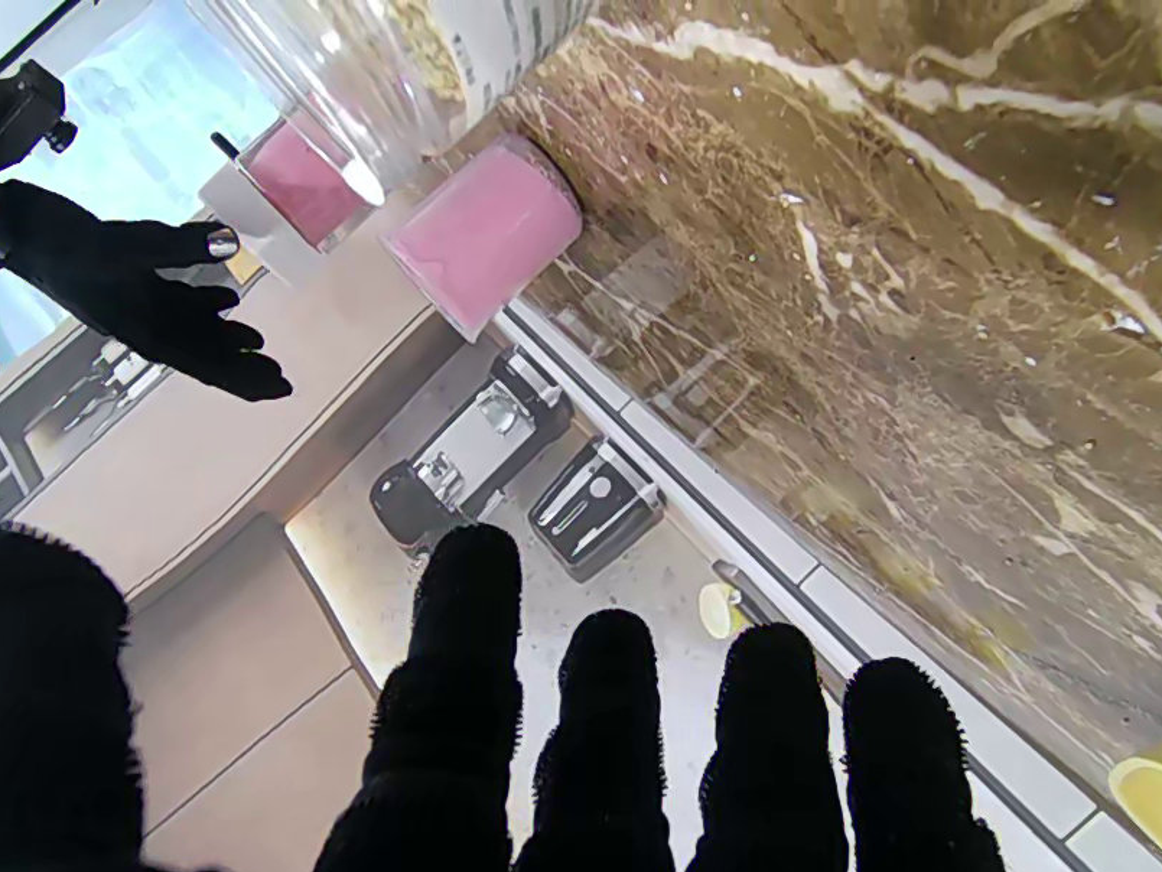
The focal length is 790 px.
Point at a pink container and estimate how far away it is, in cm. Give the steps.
Position in the image: (498, 221)
Edge pixels: (445, 182), (533, 278)
Size in pixels = sqrt((533 - 445)**2 + (278 - 182)**2) = 130 px
Real size ~ 5.7 cm
Depth = focal length * real size / size in pixels = 790 * 5.7 / 130 = 34.6 cm
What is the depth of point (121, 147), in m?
2.608
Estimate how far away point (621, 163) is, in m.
0.287
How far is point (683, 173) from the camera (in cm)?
25.5
